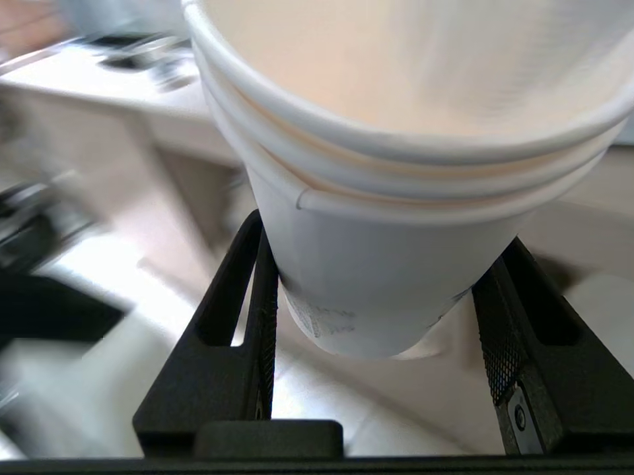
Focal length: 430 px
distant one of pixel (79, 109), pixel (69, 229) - Pixel (69, 229).
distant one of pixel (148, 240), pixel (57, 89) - Pixel (148, 240).
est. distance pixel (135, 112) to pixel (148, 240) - 0.78 metres.
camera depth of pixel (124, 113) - 1.06 metres.
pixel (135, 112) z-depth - 1.03 metres.
